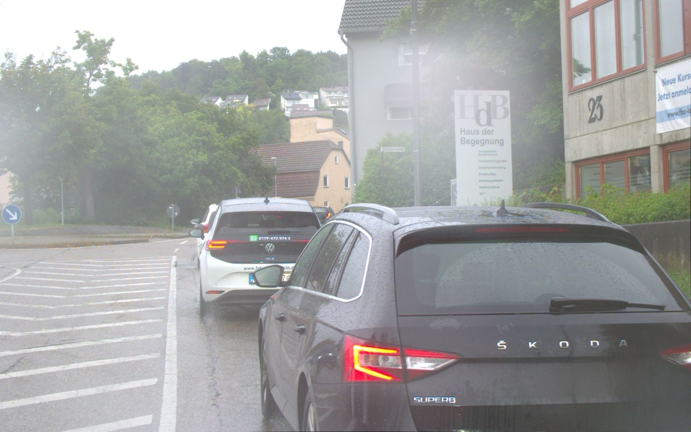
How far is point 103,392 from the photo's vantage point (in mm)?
9842

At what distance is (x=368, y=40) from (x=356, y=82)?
1674mm

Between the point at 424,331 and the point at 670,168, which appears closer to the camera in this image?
the point at 424,331

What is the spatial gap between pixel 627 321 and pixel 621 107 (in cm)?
2099

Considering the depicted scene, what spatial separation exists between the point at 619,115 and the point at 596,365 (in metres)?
21.0

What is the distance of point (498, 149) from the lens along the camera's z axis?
91.8 ft

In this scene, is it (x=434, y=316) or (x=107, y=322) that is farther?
(x=107, y=322)

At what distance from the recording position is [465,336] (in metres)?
4.64

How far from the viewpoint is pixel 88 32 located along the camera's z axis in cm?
6697

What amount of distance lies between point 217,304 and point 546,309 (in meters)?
10.8

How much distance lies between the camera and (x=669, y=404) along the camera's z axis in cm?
448

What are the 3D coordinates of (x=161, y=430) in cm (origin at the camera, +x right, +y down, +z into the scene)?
(-122, 146, 826)

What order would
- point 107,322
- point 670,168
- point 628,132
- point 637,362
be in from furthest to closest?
point 628,132 → point 670,168 → point 107,322 → point 637,362

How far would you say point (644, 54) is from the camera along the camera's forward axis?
2435 centimetres

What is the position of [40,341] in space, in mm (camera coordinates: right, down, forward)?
(-3254, 1390, 13279)

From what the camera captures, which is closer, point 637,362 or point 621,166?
point 637,362

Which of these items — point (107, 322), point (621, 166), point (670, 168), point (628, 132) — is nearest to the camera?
point (107, 322)

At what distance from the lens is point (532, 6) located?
2973cm

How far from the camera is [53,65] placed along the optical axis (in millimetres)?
56905

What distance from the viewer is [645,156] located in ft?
78.9

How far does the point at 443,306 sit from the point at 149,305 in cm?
1376

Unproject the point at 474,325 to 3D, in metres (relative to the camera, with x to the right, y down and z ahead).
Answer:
(0.47, 0.41, 4.42)

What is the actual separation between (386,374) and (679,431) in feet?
3.56
